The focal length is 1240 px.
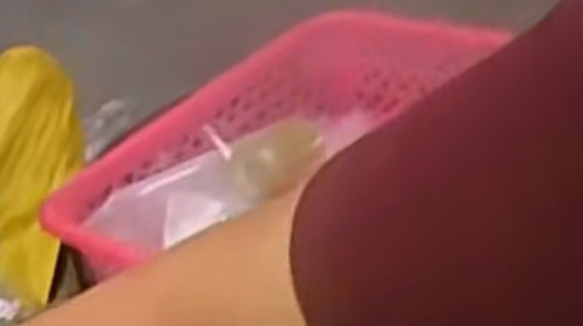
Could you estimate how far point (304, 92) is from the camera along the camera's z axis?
1045mm

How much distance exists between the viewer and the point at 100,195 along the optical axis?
0.92 meters

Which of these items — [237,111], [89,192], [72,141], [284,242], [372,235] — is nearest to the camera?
[372,235]

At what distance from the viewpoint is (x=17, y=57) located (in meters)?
1.22

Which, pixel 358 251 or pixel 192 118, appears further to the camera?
pixel 192 118

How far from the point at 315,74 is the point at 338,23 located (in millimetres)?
48

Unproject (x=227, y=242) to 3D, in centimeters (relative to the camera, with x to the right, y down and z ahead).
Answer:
(-1.9, 2.4, 37.7)

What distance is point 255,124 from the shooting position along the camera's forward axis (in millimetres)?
1030

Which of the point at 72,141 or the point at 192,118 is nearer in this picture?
the point at 192,118

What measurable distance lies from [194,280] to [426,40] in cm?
72.2

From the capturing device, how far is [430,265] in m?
0.32

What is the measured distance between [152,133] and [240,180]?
0.272ft

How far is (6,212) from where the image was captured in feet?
3.92

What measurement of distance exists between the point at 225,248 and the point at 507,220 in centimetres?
9.7

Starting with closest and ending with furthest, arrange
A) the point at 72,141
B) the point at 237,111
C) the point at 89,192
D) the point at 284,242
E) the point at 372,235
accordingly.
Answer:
the point at 372,235, the point at 284,242, the point at 89,192, the point at 237,111, the point at 72,141

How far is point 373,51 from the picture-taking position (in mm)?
1050

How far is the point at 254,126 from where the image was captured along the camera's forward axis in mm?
1030

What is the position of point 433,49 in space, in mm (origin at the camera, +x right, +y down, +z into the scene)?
(122, -97, 1067)

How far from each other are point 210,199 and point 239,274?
60.8cm

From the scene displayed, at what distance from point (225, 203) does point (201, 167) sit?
0.04m

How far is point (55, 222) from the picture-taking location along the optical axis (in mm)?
869

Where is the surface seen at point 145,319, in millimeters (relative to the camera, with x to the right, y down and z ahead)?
(-43, 46, 362)

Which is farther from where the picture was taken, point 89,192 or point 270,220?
point 89,192
